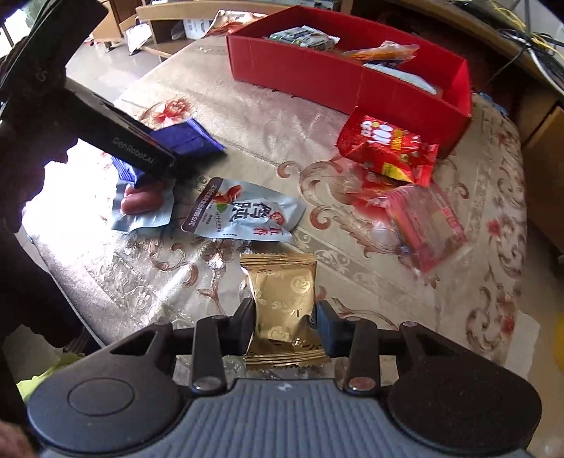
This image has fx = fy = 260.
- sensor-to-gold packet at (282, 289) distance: 5.7 inches
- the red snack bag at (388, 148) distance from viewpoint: 8.2 inches
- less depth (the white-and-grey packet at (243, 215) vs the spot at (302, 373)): the spot at (302, 373)
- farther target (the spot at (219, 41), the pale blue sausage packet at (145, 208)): the spot at (219, 41)
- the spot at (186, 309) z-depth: 7.4 inches
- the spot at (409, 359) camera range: 2.6 inches
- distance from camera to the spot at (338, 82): 9.2 inches
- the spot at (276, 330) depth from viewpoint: 5.3 inches
